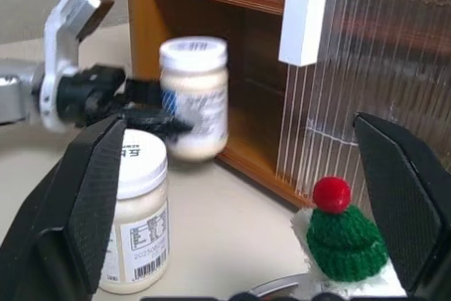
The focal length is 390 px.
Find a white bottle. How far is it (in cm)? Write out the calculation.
Pixel: (195, 77)
Edges: (194, 37), (194, 160)
Size in the image = 160 - 37 = 123 px
Actual size ≈ 10.6 cm
Depth = focal length · actual size / size in the image = 390 · 10.6 / 123 = 33.6 cm
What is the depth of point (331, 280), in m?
0.149
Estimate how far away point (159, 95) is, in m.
0.344
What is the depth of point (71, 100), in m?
0.319
